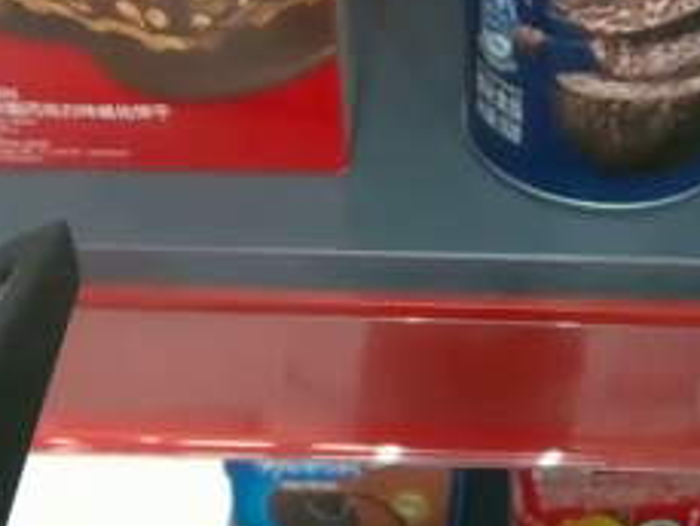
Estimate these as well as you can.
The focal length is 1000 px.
What distance is the point at x=294, y=32 from the camera at in centimeters? Format: JSON
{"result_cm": 21.1}

closer one? the point at x=680, y=304 / the point at x=258, y=481
Format: JSON
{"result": "point at x=680, y=304"}

Where along the depth axis is the point at x=84, y=99, counting from the camera in centimeters? Format: JSON
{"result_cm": 22.6}

Is the separation between the point at x=132, y=368 and the camera under 9.4 cm? Format: JSON
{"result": false}

Which one is farther, camera-wise: the point at x=47, y=301 or the point at x=25, y=62? Format: JSON
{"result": "point at x=25, y=62"}

